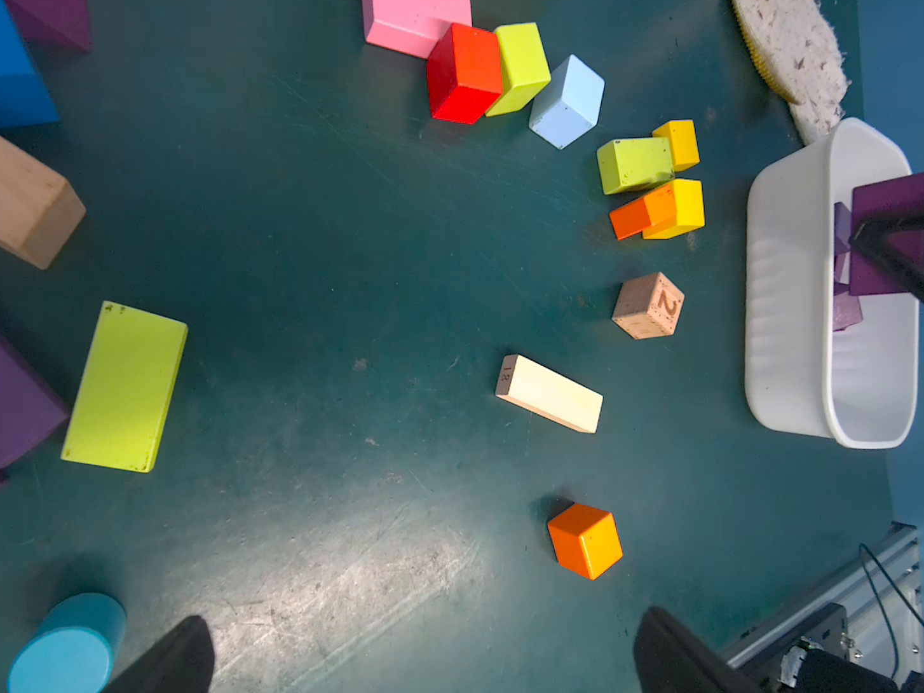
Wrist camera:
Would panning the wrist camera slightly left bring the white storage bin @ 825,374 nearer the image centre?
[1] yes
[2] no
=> [2]
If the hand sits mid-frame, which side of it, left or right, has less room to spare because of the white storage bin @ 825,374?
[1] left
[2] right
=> [2]
